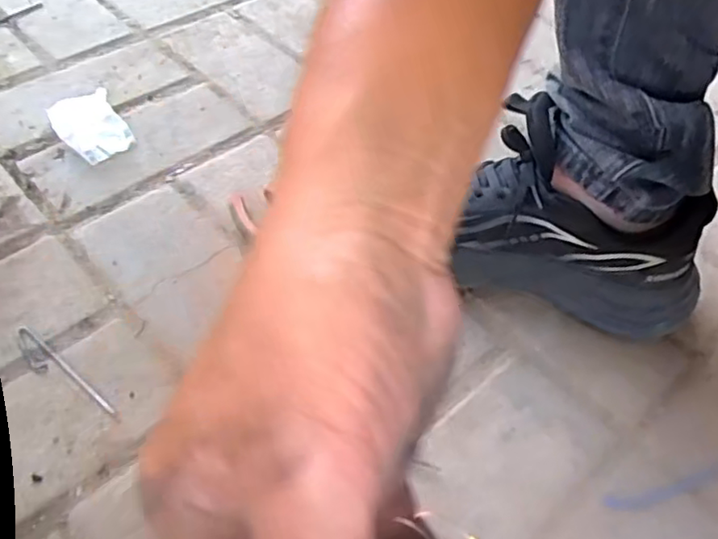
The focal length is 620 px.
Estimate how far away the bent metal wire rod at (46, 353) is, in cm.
40.5
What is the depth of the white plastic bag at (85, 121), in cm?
54.7
